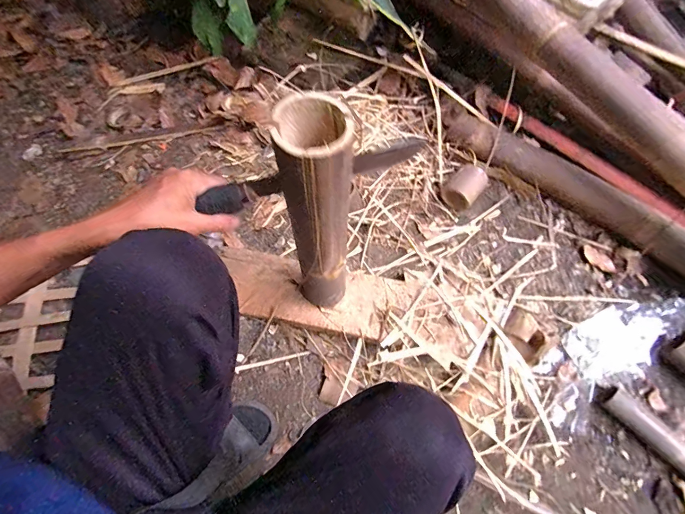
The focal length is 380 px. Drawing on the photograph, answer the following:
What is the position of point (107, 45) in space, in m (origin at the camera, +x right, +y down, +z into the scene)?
(-0.716, -0.646, 1.150)

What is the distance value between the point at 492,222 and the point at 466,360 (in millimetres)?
329

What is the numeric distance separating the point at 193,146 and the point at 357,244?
48.8 centimetres

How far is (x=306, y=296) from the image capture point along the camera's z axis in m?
0.710

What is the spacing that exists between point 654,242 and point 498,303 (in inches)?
13.52

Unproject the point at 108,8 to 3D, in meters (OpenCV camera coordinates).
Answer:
(-0.704, -0.748, 1.138)

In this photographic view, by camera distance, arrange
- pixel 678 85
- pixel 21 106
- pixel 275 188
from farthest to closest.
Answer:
pixel 21 106 > pixel 678 85 > pixel 275 188

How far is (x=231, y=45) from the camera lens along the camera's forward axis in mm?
880

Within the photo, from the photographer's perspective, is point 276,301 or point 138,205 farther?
point 276,301

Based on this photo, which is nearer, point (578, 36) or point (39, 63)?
point (578, 36)

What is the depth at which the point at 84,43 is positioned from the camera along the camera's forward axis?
1.141 m

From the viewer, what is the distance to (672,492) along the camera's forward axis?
63.7 cm

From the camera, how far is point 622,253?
0.790 meters

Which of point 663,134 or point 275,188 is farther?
point 663,134

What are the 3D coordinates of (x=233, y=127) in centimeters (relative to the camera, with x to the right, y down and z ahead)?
(-27.0, -31.9, 93.3)

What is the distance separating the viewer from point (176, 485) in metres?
0.360

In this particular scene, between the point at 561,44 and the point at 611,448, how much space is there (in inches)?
28.47

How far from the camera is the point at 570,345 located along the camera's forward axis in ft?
2.325

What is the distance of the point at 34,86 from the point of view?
1065 millimetres

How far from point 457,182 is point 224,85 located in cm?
68.8

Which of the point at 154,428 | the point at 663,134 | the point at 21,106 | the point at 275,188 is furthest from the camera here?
the point at 21,106

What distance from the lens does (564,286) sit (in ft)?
2.499

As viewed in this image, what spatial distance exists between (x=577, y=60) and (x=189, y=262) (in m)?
0.761
